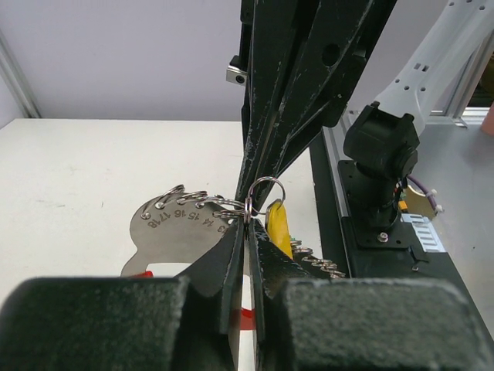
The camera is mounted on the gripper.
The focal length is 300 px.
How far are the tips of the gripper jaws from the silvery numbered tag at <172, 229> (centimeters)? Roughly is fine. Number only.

3

